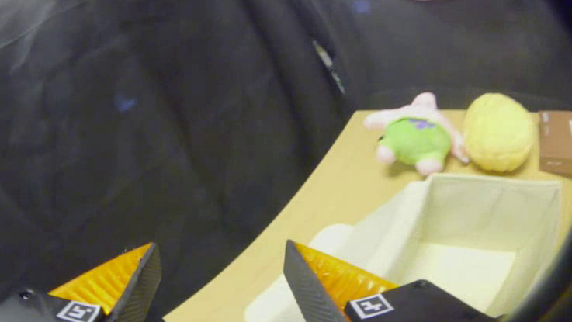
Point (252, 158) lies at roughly 63.3 centimetres from the camera.
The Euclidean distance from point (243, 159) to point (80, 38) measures 48.7 centimetres.
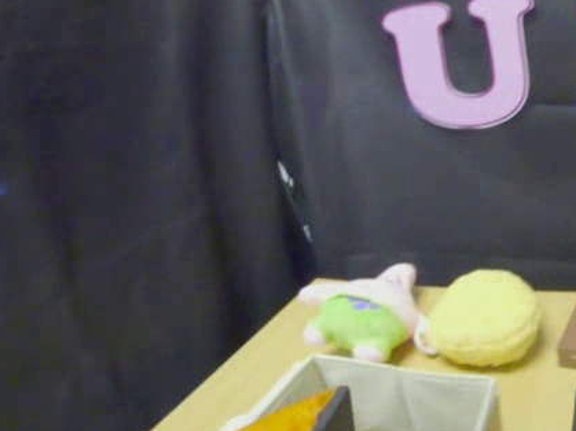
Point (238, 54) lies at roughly 100.5 centimetres from the camera.
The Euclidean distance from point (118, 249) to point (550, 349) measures 72.6 centimetres.
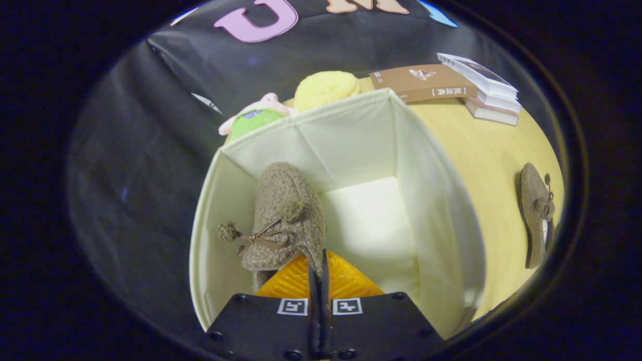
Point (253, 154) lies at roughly 19.4 centimetres from the camera.
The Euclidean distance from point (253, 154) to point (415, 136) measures 17.5 centimetres.
